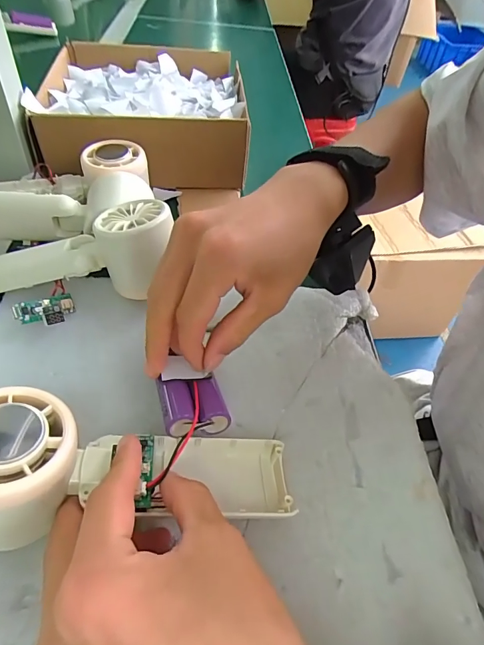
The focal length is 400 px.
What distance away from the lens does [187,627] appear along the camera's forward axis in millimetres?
120

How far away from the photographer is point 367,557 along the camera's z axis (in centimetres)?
20.4

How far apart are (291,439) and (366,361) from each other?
8.5 cm

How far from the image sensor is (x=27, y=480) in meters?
0.16

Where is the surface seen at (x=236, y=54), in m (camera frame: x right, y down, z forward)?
(-0.012, -0.557, 0.838)

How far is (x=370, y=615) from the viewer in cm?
19.0

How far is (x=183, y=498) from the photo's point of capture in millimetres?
174

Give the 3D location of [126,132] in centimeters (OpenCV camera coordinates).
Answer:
(-10.5, -17.2, 36.3)

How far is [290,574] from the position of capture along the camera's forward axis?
0.651 ft

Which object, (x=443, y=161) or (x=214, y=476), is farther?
(x=443, y=161)

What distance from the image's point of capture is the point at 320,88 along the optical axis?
1202 mm

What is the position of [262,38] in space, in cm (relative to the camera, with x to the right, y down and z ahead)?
(4.3, -60.5, 86.2)

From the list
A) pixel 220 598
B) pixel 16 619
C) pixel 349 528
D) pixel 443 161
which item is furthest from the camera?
pixel 443 161

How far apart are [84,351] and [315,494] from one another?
0.552ft

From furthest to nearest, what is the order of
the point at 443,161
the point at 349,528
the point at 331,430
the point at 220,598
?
the point at 443,161, the point at 331,430, the point at 349,528, the point at 220,598

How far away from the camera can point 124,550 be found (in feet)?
0.44

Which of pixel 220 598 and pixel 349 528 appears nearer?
pixel 220 598

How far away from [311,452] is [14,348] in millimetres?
201

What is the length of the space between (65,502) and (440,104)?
35.2cm

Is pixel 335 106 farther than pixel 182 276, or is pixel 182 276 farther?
pixel 335 106

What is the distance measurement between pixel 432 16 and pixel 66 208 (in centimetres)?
176.9

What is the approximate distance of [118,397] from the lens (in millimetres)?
248

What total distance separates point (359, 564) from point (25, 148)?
1.354ft
